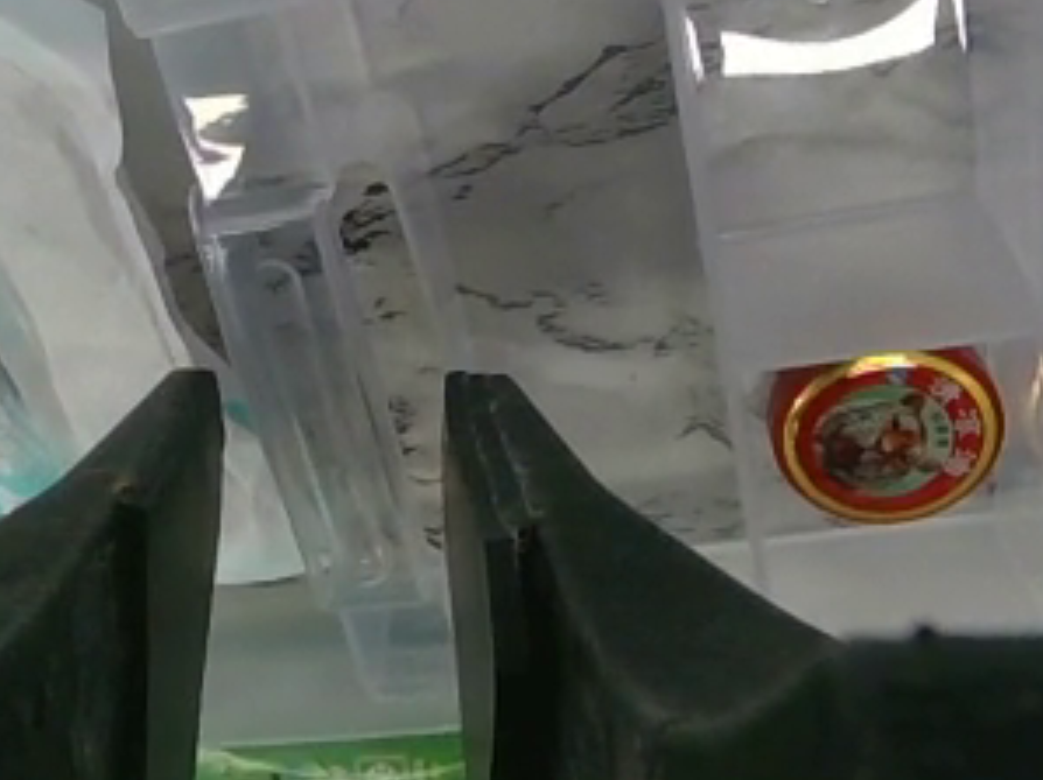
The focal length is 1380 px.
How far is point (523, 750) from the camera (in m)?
0.078
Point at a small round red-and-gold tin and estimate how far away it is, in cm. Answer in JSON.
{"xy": [890, 435], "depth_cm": 15.4}
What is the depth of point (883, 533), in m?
0.175
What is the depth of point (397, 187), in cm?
16.1
